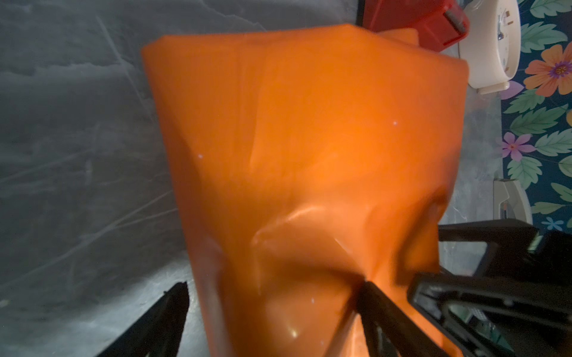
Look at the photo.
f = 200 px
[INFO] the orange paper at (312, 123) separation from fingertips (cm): 8
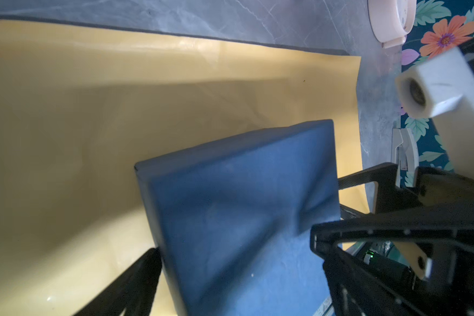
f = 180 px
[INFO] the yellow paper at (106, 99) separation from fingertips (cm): 12
